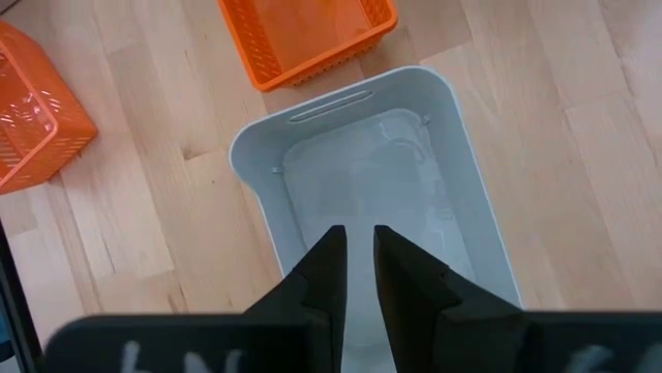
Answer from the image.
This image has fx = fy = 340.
lateral delta fingertips to the orange basket at pixel column 297, row 36
I need it in m. Return JSON. Count right as positive. -> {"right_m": -0.041}
distance gripper fingertips→the grey basket at pixel column 357, row 161? I need it in m. Return JSON. -> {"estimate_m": 0.177}
in the cam frame, jaws up or down toward the orange basket at pixel column 297, row 36
Return JSON. -> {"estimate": "up"}
From the camera, how far is the orange basket at pixel column 297, row 36? I need it in m. Return JSON. -> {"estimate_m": 0.287}
